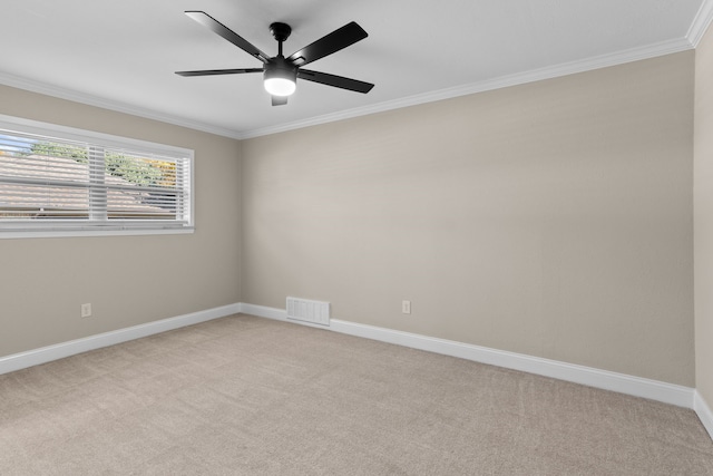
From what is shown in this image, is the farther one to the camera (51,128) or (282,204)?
(282,204)

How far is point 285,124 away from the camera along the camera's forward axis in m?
4.51

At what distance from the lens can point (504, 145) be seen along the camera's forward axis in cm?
314

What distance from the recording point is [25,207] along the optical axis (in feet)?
10.3

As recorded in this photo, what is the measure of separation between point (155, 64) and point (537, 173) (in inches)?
122

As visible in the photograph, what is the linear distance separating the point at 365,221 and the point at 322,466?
2494 millimetres

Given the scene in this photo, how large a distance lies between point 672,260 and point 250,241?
4.34 meters

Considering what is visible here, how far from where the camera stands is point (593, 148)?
2764 mm

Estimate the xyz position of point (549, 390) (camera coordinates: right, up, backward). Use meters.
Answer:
(1.42, -1.12, -2.71)

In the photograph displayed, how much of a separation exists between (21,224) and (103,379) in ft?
4.92

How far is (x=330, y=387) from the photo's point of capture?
2.79 metres

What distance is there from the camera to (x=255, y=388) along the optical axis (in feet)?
9.05

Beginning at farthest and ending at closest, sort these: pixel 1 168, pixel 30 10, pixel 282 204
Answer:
pixel 282 204
pixel 1 168
pixel 30 10

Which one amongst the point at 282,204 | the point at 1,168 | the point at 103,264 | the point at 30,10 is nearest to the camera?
the point at 30,10

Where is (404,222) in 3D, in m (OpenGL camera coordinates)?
(0.49, 0.16, -3.69)

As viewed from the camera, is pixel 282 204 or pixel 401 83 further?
pixel 282 204

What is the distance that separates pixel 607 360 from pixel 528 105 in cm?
207

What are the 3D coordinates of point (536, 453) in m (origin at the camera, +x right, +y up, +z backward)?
(0.97, -1.16, -1.98)

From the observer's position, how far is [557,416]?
7.72 feet

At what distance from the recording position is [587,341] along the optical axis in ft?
9.21

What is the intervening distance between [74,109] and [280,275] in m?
2.66

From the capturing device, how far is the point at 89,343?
356 centimetres

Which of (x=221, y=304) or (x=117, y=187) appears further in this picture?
(x=221, y=304)
